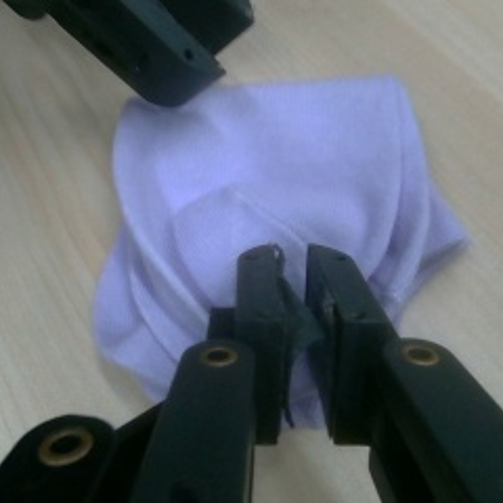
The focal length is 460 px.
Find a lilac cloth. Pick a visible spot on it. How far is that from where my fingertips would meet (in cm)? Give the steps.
Where the fingertips would meet: pixel (284, 278), depth ≈ 11.2 cm
Lilac cloth: pixel (281, 162), depth ≈ 11.8 cm
Ahead = object depth − fingertip depth = 11.8 − 11.2 = 0.6 cm
Right of the fingertips ≈ 0.0 cm
Down from the fingertips ≈ -3.0 cm
Total distance = √(ahead² + right² + down²) = √(0.6² + 0.0² + (-3.0)²) = 3.1 cm
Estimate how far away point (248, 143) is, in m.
0.121
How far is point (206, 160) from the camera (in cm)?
12.0
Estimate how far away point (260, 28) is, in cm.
16.9
